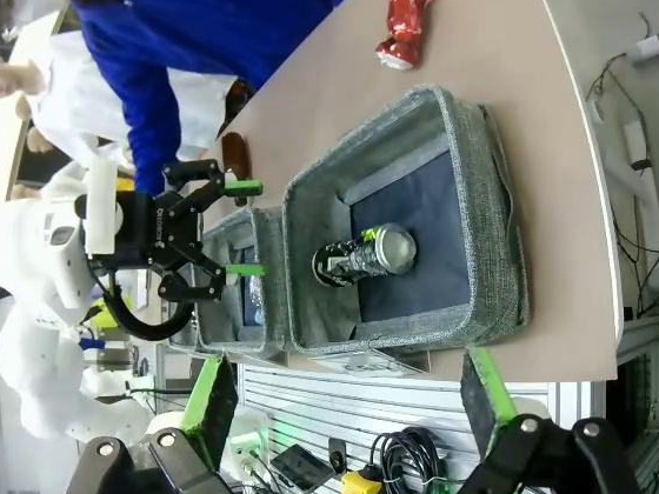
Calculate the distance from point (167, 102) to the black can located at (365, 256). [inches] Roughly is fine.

27in

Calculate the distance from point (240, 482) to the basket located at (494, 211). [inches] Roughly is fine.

42in

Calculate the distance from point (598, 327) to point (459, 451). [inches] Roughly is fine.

14in

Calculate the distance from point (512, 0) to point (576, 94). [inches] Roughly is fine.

5in

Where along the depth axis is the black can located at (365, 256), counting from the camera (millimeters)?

458mm

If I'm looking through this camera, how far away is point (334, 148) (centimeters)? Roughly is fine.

47cm

